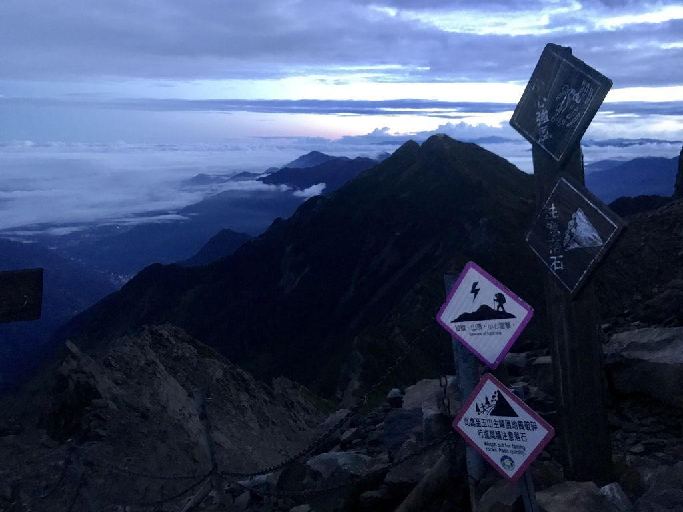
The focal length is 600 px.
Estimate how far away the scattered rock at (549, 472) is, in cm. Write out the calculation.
Endpoints: (531, 476), (561, 466)
Actual size ≈ 25.8 cm
Size in pixels = √((561 − 531)² + (476 − 466)²) = 32 px
Depth = focal length × actual size / size in pixels = 600 × 25.8 / 32 = 483.8 cm
